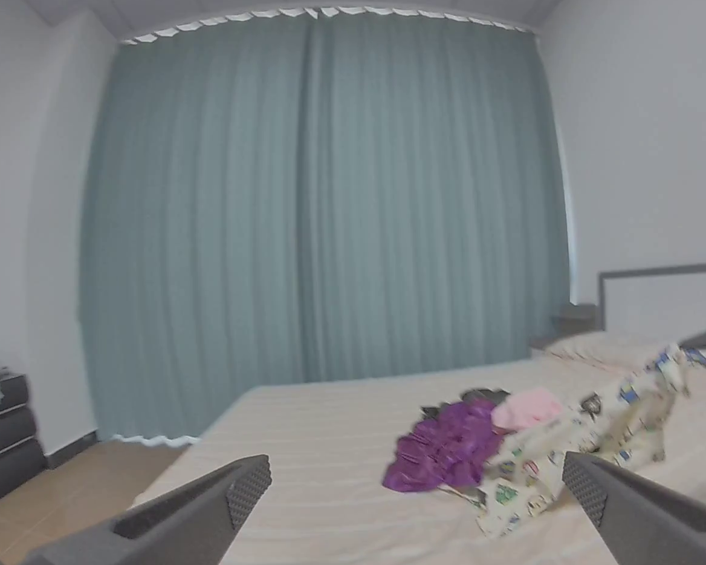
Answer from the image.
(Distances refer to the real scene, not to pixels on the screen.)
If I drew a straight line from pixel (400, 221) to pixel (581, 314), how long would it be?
1.26 m

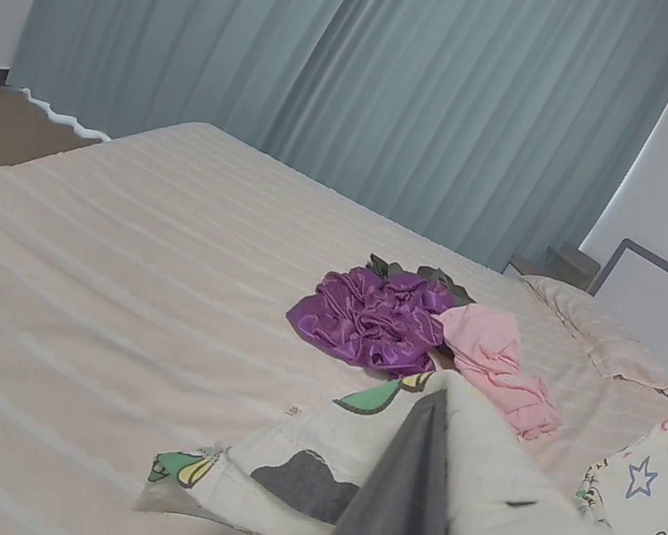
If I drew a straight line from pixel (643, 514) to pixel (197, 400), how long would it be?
0.41 m

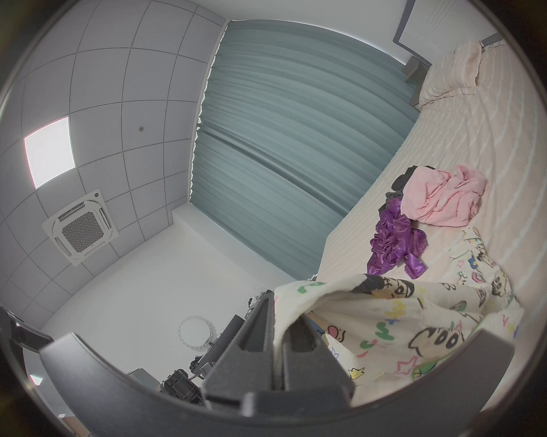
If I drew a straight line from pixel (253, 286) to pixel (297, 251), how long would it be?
1.00 m

